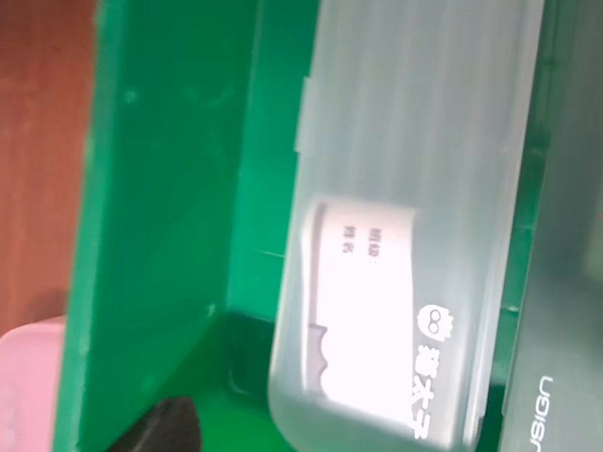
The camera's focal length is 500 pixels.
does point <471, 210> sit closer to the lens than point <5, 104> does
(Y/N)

Y

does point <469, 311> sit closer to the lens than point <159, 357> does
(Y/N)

Y

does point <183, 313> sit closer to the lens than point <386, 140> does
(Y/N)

N

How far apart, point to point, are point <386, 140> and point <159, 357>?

Around 0.111 meters

